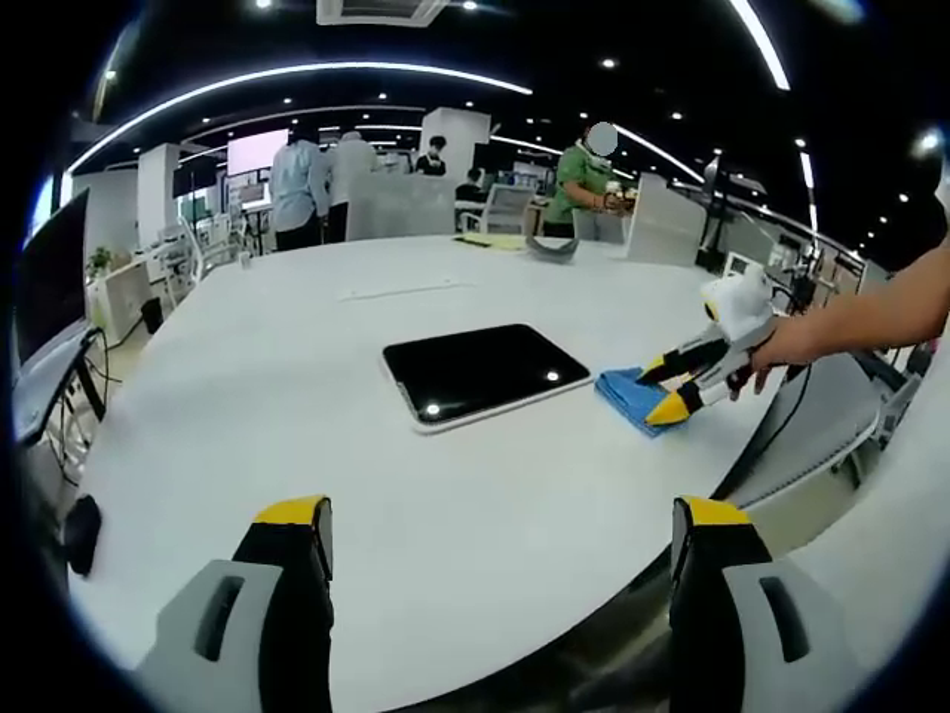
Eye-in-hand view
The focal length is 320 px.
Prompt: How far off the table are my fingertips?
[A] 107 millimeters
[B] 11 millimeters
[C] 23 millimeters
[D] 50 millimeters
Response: [A]

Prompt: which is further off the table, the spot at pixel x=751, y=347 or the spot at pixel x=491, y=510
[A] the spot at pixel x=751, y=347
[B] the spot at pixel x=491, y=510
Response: [A]

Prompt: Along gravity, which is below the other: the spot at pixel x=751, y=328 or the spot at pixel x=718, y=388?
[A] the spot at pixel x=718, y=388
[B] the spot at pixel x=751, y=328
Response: [A]

